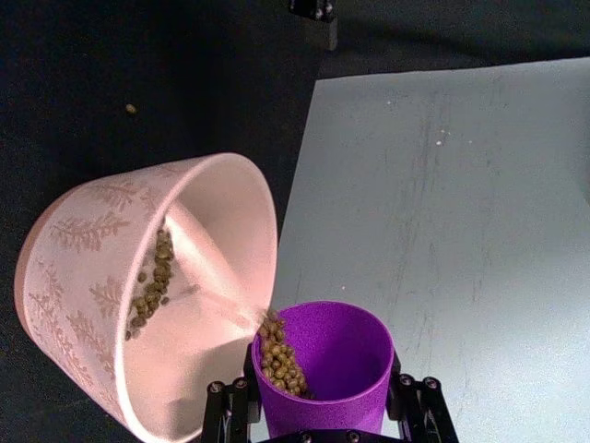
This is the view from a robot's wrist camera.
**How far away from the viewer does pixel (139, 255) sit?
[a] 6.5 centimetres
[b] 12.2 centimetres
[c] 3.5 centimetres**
b

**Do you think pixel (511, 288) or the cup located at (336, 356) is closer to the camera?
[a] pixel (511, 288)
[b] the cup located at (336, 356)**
b

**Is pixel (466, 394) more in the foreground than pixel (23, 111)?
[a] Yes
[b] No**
b

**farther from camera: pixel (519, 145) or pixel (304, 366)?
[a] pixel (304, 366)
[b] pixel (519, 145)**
b

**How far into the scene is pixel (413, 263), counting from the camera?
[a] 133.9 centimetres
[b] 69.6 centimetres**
b

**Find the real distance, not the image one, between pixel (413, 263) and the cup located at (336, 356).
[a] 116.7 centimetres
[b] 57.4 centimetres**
b

